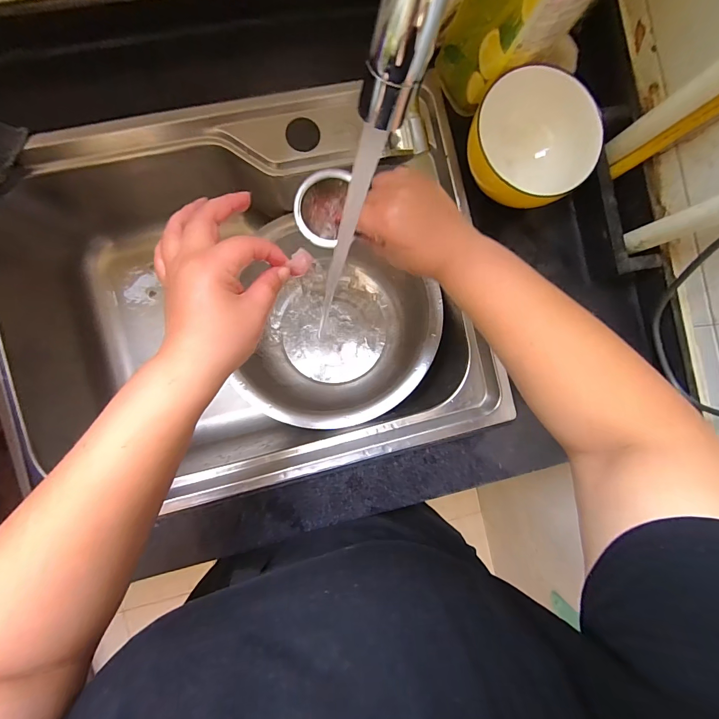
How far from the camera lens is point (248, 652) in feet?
0.650

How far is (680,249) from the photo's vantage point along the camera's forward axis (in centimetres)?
41.7

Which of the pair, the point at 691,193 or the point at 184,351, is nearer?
the point at 184,351

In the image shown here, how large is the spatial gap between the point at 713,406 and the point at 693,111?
31.0cm

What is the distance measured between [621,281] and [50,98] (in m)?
0.716

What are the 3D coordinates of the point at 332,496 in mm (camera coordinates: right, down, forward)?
(-31, 158, 424)

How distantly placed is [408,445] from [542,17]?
423 mm

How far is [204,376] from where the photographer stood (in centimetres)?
24.1

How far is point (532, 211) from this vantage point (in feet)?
1.483

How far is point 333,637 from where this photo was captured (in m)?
0.204

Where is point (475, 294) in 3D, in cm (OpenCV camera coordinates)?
(9.5, -5.4, 30.0)

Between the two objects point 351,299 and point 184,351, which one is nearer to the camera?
point 184,351

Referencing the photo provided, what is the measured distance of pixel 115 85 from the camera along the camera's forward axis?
1.493ft

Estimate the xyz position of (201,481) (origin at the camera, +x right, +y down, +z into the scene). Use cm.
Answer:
(-17.4, 13.4, 40.4)

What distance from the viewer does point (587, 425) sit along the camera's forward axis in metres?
0.266

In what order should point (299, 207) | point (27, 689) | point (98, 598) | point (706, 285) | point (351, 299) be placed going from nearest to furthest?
point (27, 689), point (98, 598), point (299, 207), point (706, 285), point (351, 299)

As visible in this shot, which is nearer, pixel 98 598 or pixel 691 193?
pixel 98 598

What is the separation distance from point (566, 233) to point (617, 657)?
1.395ft

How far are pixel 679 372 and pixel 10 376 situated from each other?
762 mm

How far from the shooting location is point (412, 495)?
0.431 meters

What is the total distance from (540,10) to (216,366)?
0.392 meters

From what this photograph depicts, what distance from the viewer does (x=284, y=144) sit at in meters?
0.428

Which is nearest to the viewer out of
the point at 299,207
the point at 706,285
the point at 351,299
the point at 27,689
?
the point at 27,689
